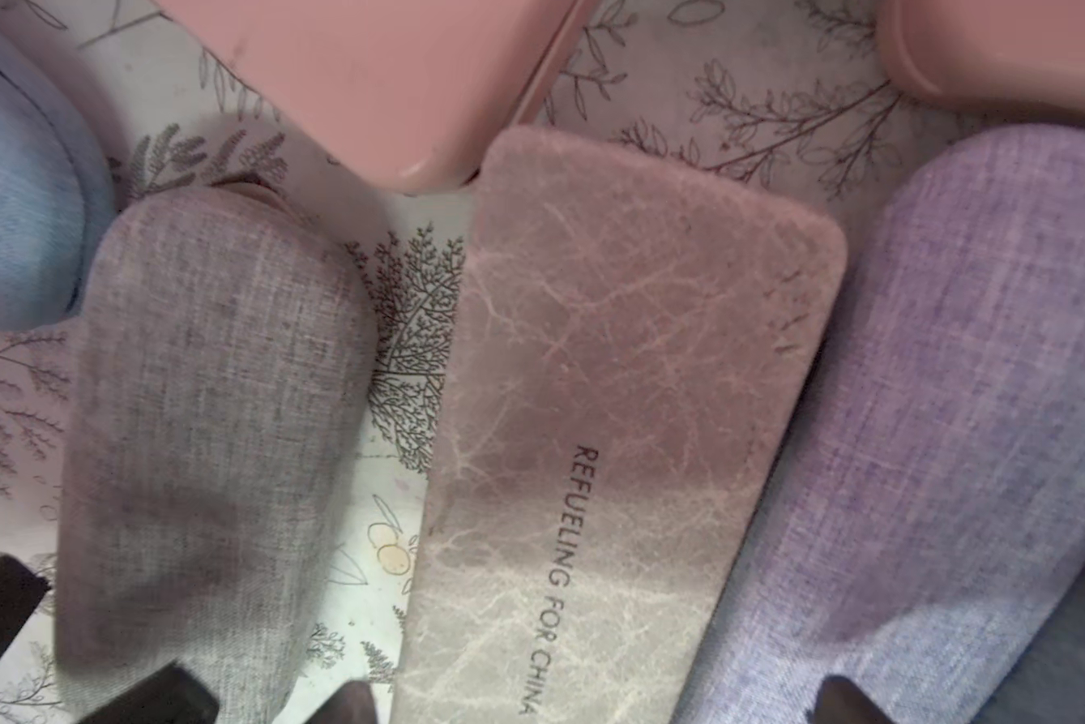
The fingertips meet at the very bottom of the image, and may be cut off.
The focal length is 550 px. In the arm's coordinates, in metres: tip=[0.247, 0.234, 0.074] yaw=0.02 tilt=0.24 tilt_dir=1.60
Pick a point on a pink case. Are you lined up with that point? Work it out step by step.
Pink case: pixel (403, 37)
Spot straight below the gripper: (597, 613)
Error right in the image: about -0.044 m
Error up in the image: about 0.119 m
Image right, in the arm's axes = (cos(yaw), sin(yaw)) = (cos(0.02), sin(0.02)) = (1.000, 0.020)
Image up, in the arm's axes = (-sin(yaw), cos(yaw)) = (-0.020, 1.000)
Move = error right * image right + error up * image up = -0.044 * (1.000, 0.020) + 0.119 * (-0.020, 1.000) = (-0.046, 0.118) m
Goal = tip + move = (0.247, 0.234) + (-0.046, 0.118) = (0.201, 0.352) m
Length of the move = sqrt((-0.046)^2 + 0.118^2) = 0.127 m
Lined up (within 0.02 m)? 0.127 >= 0.02, so no
